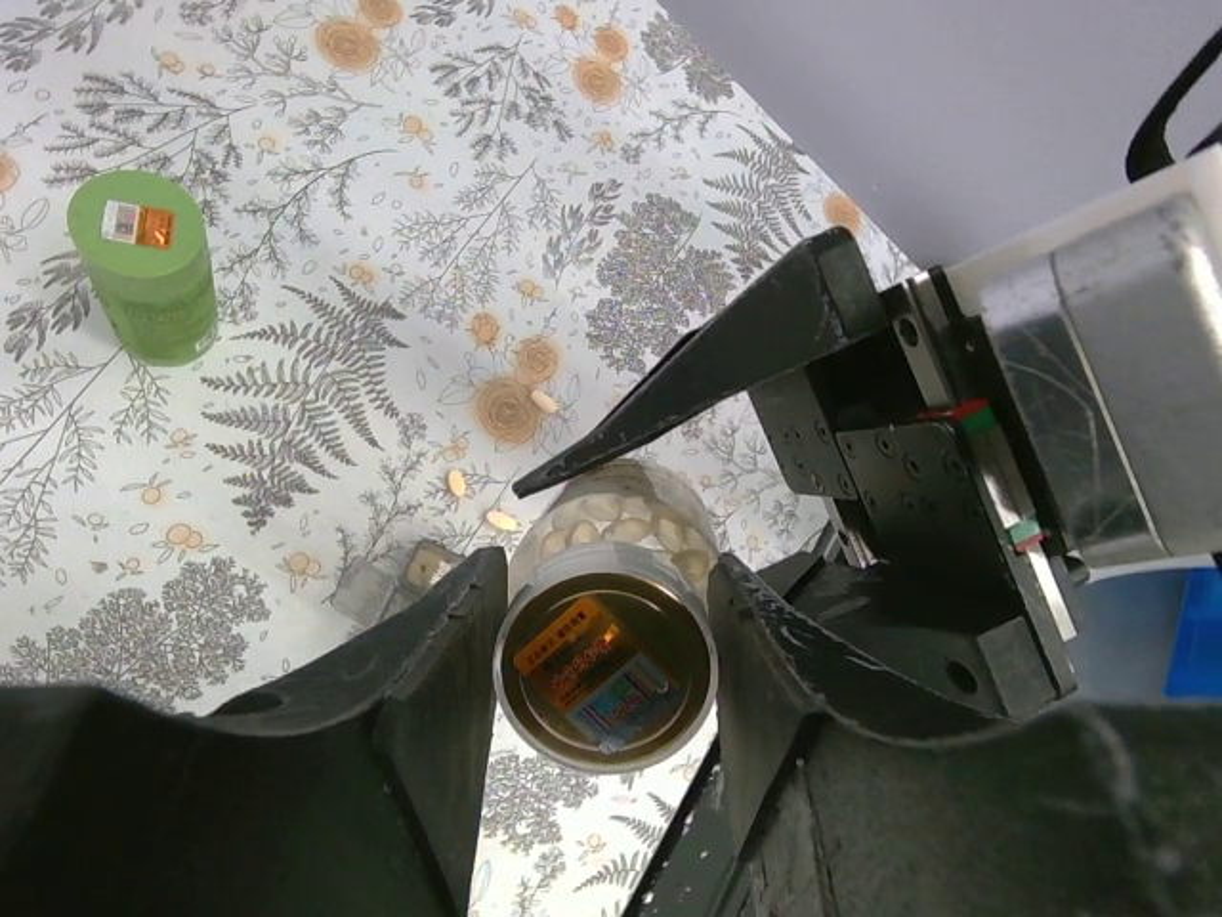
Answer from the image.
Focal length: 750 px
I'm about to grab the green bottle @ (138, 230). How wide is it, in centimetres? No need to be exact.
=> 6 cm
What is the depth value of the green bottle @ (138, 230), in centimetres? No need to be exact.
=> 31 cm
